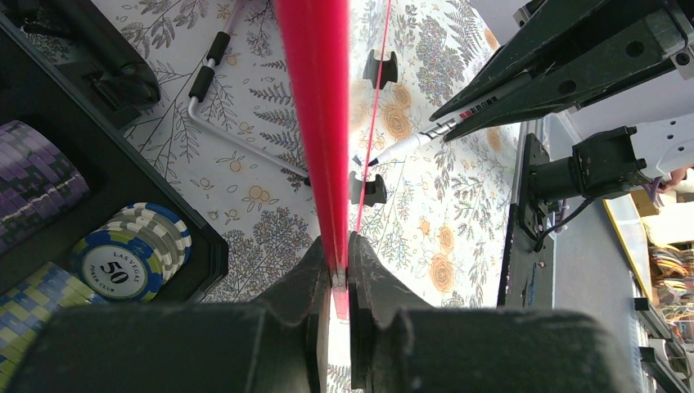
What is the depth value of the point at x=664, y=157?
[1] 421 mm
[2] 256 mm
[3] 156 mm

[1] 421 mm

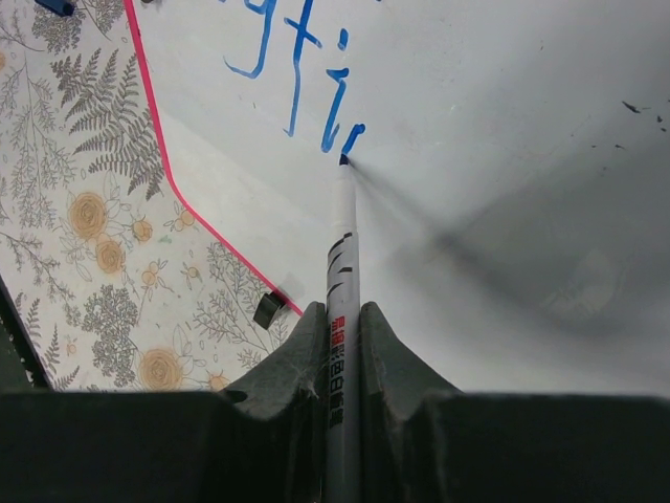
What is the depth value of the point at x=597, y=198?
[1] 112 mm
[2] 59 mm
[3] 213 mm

[1] 112 mm

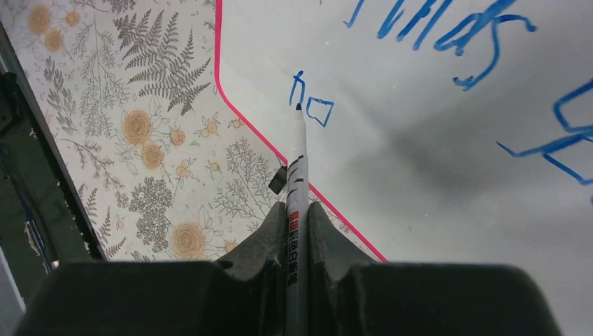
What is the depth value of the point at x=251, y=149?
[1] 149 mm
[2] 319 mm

[2] 319 mm

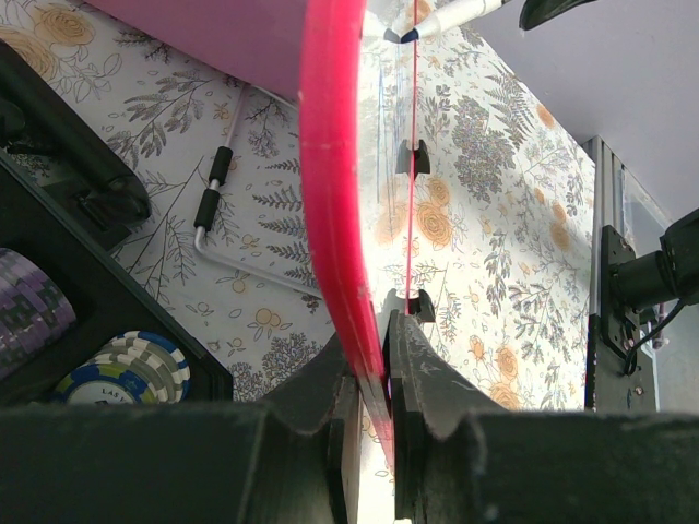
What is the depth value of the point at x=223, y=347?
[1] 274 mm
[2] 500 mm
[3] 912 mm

[1] 274 mm

